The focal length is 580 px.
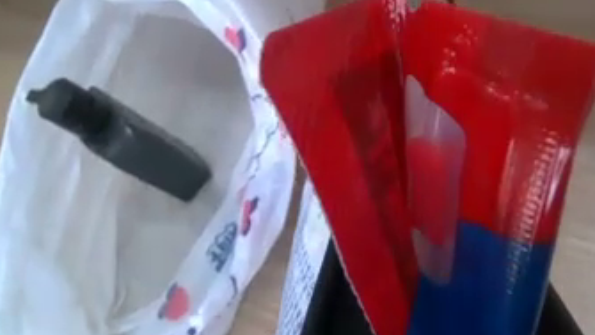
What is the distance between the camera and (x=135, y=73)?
20.58 inches

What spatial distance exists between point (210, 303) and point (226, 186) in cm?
12.2

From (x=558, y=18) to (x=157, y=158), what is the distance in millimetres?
313

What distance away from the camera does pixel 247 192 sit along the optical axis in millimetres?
406

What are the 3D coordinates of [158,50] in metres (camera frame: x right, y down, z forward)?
(-0.118, -0.101, 0.527)

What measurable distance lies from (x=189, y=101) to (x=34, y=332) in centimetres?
22.9

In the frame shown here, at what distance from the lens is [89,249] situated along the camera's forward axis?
19.41 inches

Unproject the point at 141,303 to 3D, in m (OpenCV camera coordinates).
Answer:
(-0.122, 0.109, 0.465)

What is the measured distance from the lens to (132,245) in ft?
1.651

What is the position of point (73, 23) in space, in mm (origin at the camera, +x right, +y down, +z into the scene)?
(-175, -113, 487)

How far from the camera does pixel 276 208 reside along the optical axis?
39.8 cm

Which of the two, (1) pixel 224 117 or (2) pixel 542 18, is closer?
(2) pixel 542 18

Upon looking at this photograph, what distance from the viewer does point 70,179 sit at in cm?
48.6

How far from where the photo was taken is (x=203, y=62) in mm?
538

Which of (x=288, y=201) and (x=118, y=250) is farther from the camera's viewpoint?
(x=118, y=250)

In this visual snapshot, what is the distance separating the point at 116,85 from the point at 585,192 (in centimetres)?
38.1

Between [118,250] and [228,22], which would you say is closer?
[228,22]

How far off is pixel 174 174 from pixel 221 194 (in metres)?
0.039

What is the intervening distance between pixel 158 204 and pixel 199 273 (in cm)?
8.9

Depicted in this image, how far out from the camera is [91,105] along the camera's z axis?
422 millimetres

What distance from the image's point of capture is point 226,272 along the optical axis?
38.8cm
